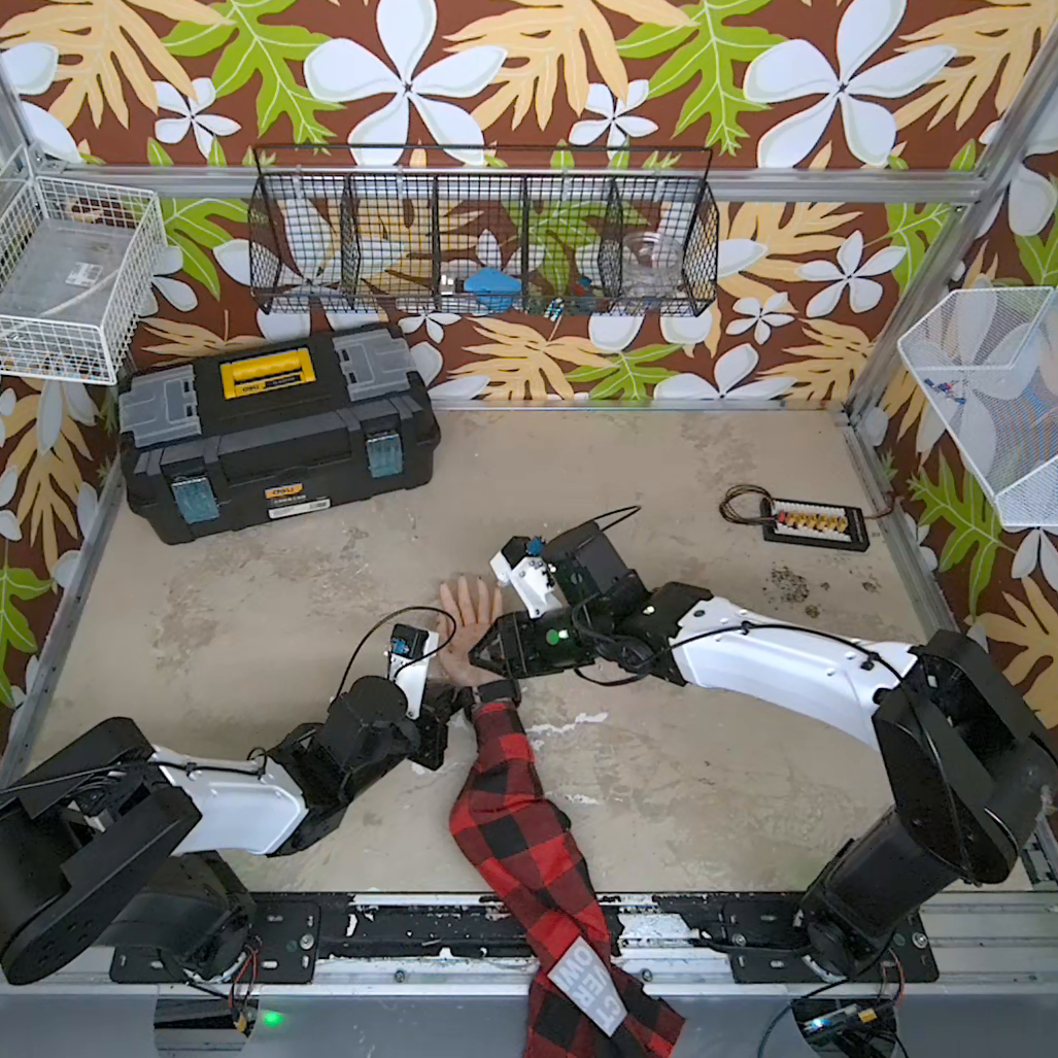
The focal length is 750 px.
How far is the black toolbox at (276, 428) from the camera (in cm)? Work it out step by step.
Endpoints: (259, 342), (293, 513)
True size ≈ 24.4 cm
Size in pixels = √((293 - 259)² + (513 - 342)²) = 174 px
Distance from the camera = focal length × true size / size in pixels = 750 × 24.4 / 174 = 105.2 cm
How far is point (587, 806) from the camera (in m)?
0.847
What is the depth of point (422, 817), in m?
0.840
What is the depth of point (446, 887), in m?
0.794
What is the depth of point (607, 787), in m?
0.858
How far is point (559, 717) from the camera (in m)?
0.906
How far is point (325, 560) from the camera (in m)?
1.048
